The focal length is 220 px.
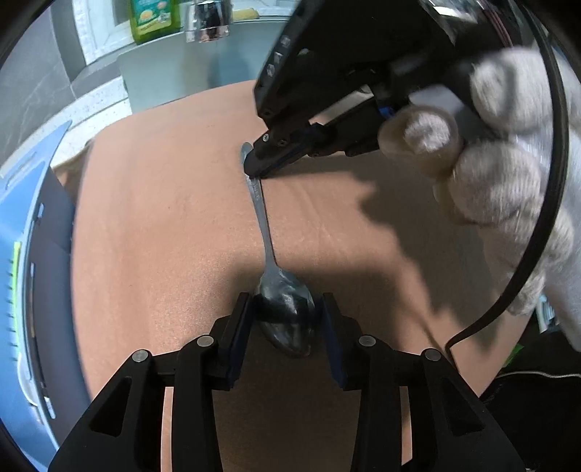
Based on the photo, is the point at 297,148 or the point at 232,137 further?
the point at 232,137

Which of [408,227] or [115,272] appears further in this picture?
[408,227]

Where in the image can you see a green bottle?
[154,16]

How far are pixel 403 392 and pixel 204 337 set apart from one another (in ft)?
0.43

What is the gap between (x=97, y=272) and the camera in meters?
0.13

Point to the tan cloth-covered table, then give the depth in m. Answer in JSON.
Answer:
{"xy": [163, 225], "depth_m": 0.145}

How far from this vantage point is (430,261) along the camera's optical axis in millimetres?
152

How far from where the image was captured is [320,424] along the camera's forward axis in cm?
10.1

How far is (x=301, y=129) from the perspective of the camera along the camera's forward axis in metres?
0.13

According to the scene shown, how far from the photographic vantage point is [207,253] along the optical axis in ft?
0.46

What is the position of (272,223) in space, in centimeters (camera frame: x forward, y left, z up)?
(15.2, 1.0, 1.2)

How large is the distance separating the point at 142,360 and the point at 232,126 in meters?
0.20

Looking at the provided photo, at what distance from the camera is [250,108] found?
0.672 feet

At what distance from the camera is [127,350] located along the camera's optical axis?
0.353 ft

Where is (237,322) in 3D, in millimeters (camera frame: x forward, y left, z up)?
(89, 21, -35)

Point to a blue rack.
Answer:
[21,203]

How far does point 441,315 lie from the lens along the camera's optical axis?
135 mm

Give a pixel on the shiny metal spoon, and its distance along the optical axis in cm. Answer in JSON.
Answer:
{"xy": [270, 254], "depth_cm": 14.2}

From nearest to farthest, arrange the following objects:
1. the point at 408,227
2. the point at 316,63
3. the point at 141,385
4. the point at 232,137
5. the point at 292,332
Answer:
1. the point at 141,385
2. the point at 316,63
3. the point at 292,332
4. the point at 408,227
5. the point at 232,137

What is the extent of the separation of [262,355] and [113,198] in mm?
178

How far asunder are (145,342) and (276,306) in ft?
0.30
